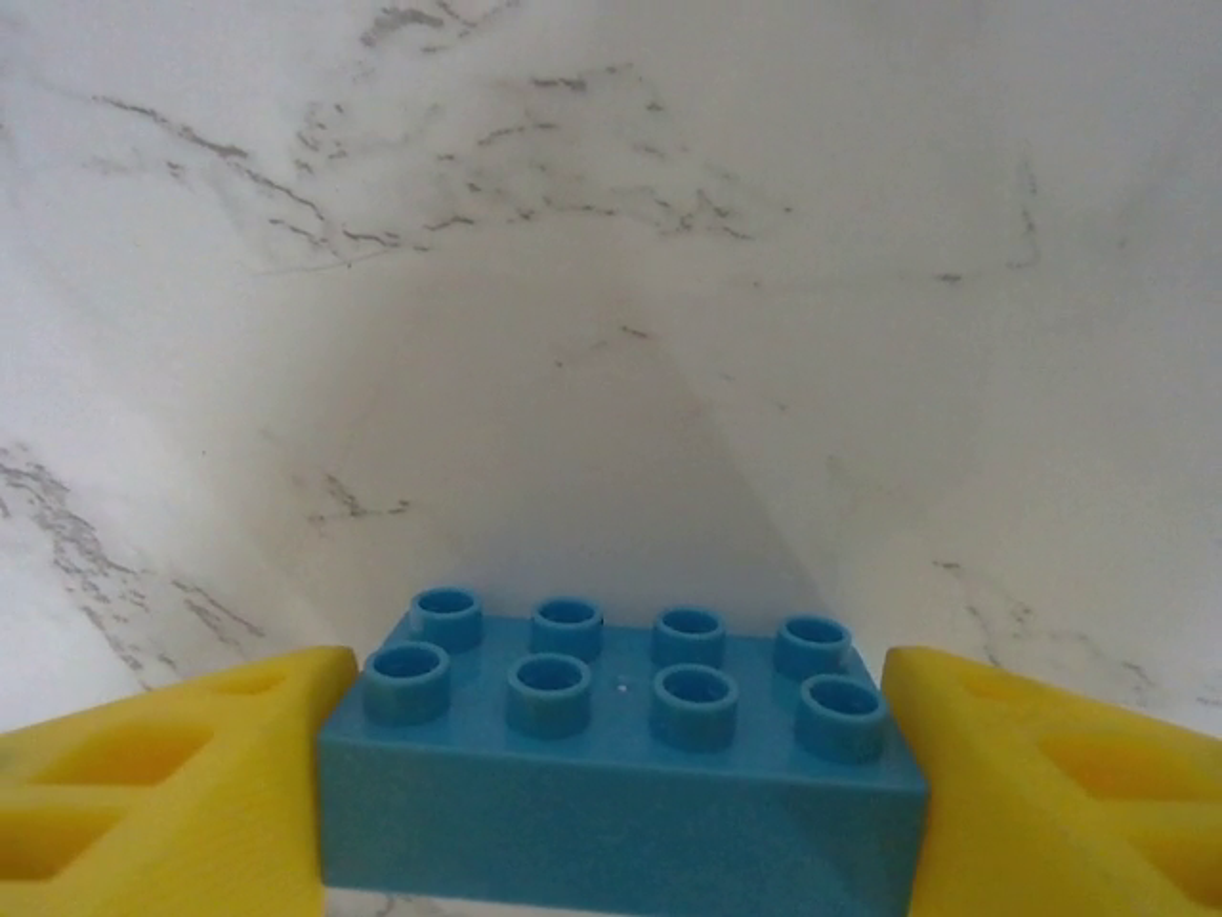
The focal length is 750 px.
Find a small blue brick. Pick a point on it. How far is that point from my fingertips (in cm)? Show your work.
Where the fingertips would meet: pixel (616, 688), depth ~ 9.5 cm
Small blue brick: pixel (736, 782), depth ~ 7.6 cm
Ahead = object depth - fingertip depth = 7.6 - 9.5 = -1.9 cm
Right of the fingertips ~ 1.2 cm
Down from the fingertips ~ 0.4 cm
Total distance = sqrt(ahead**2 + right**2 + down**2) = sqrt((-1.9)**2 + 1.2**2 + 0.4**2) = 2.3 cm
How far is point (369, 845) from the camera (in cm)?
8.0
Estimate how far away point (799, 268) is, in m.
0.093
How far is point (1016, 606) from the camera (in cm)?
10.1
